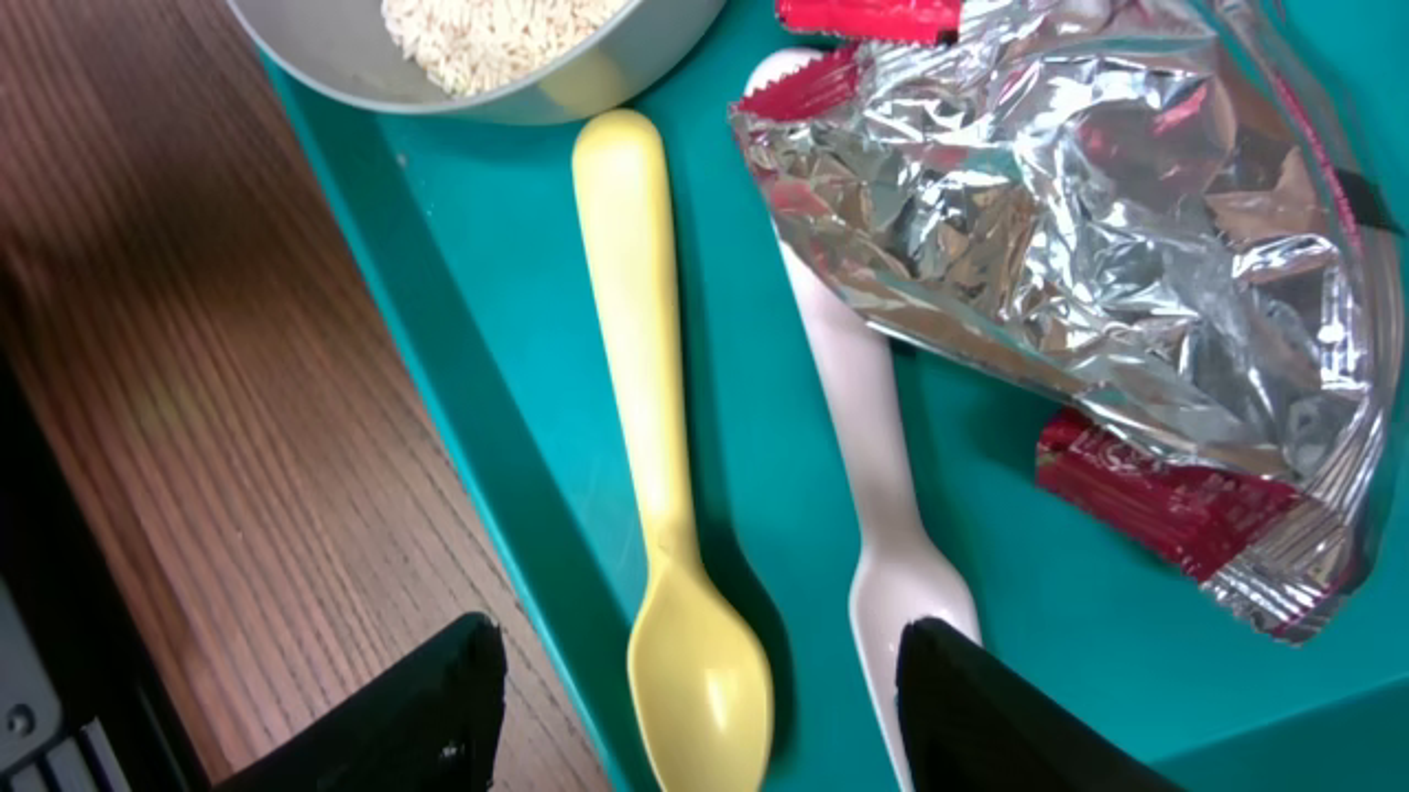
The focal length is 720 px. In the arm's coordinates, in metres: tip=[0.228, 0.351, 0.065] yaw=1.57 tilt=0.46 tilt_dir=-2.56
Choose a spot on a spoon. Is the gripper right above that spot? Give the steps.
Spoon: pixel (696, 661)
Where the gripper would land: (780, 529)
Error right in the picture ≈ -0.017 m
Error up in the picture ≈ -0.029 m
Picture right, in the arm's axes = (cos(yaw), sin(yaw)) = (cos(1.57), sin(1.57)) = (0.001, 1.000)
Picture up, in the arm's axes = (-sin(yaw), cos(yaw)) = (-1.000, 0.001)
Move = error right × picture right + error up × picture up = -0.017 × (0.001, 1.000) + (-0.029) × (-1.000, 0.001) = (0.029, -0.017) m
Goal = tip + move = (0.228, 0.351) + (0.029, -0.017) = (0.257, 0.334) m
Distance to move = √(0.029² + (-0.017)²) = 0.034 m
Lined up (within 0.02 m)? 0.034 ≥ 0.02, so no
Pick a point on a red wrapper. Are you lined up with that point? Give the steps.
Red wrapper: pixel (1196, 513)
Where the gripper would land: (780, 529)
Error right in the picture ≈ 0.071 m
Error up in the picture ≈ 0.015 m
Picture right, in the arm's axes = (cos(yaw), sin(yaw)) = (cos(1.57), sin(1.57)) = (0.001, 1.000)
Picture up, in the arm's axes = (-sin(yaw), cos(yaw)) = (-1.000, 0.001)
Move = error right × picture right + error up × picture up = 0.071 × (0.001, 1.000) + 0.015 × (-1.000, 0.001) = (-0.015, 0.071) m
Goal = tip + move = (0.228, 0.351) + (-0.015, 0.071) = (0.213, 0.422) m
Distance to move = √((-0.015)² + 0.071²) = 0.073 m
Lined up (within 0.02 m)? 0.073 ≥ 0.02, so no
